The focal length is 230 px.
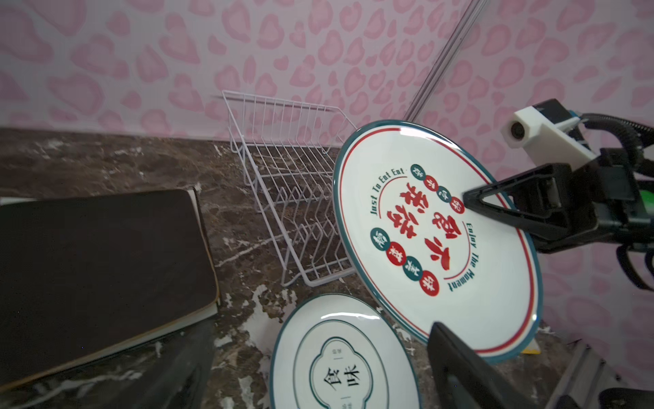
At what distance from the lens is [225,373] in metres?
0.271

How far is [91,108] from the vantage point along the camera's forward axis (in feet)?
1.474

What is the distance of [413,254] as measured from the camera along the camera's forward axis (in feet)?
0.592

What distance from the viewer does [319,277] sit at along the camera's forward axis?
1.308 feet

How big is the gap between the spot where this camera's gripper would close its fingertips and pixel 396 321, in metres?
0.065

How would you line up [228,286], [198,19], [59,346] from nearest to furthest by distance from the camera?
1. [59,346]
2. [228,286]
3. [198,19]

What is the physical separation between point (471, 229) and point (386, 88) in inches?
25.45

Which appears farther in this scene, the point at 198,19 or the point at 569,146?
the point at 198,19

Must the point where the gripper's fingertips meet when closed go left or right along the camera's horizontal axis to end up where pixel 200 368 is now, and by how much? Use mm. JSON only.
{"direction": "left", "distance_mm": 42}

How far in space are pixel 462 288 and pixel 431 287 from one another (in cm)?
3.0

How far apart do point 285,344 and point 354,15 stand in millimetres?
660

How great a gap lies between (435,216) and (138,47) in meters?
0.565

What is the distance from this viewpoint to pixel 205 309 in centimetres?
27.1

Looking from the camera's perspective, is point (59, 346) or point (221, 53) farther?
point (221, 53)

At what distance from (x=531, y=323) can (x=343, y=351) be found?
22.3 cm

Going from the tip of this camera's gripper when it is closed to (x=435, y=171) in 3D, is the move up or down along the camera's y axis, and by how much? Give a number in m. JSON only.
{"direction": "up", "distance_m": 0.082}

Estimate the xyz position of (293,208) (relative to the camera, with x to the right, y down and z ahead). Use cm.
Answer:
(-5.4, 1.0, 49.6)

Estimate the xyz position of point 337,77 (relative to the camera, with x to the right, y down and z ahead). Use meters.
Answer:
(0.052, -0.330, 0.641)

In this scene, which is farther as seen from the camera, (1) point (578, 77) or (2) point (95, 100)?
(1) point (578, 77)

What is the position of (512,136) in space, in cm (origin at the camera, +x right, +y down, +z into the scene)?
(22.9, -7.4, 27.0)

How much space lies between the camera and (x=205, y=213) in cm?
41.0

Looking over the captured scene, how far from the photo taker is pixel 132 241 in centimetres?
29.2

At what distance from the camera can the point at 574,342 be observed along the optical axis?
21.68 inches

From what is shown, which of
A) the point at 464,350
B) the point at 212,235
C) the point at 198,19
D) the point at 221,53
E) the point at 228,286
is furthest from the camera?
the point at 221,53

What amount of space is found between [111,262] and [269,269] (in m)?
0.201

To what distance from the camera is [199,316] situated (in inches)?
10.46

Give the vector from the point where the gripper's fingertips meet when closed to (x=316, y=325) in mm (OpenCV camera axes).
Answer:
(-2, 113, 236)
